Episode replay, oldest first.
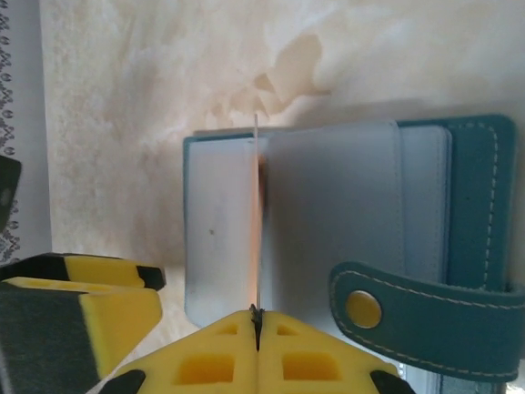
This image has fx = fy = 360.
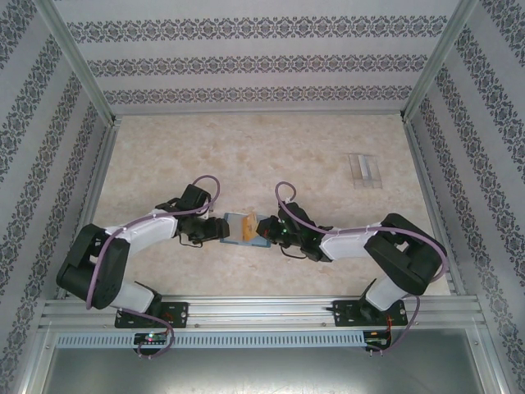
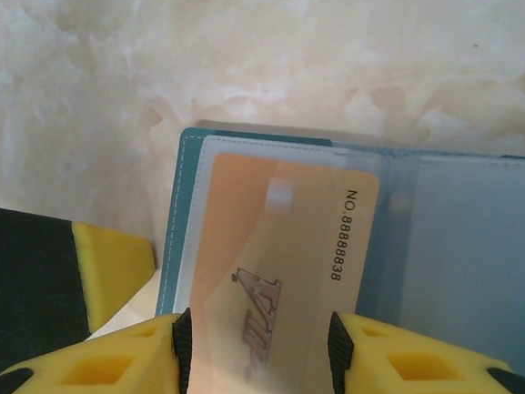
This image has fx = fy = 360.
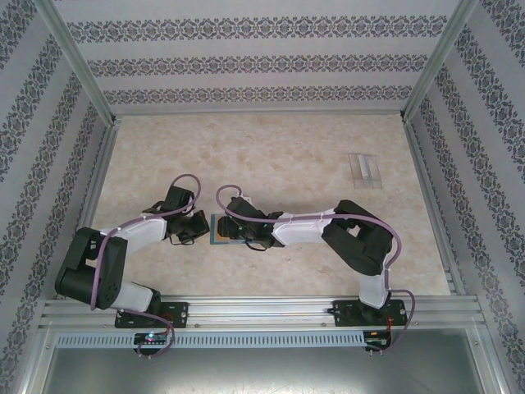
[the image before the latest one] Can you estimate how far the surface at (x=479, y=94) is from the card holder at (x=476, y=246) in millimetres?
40 millimetres
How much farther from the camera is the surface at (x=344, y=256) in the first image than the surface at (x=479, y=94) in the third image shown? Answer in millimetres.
23 millimetres
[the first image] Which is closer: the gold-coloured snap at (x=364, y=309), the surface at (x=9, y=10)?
the gold-coloured snap at (x=364, y=309)
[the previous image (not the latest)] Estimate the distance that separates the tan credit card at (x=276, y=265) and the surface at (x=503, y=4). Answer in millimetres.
92 millimetres
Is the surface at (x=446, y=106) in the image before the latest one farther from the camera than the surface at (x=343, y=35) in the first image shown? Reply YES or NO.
NO
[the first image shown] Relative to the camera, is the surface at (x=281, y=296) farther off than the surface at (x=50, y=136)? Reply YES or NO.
NO
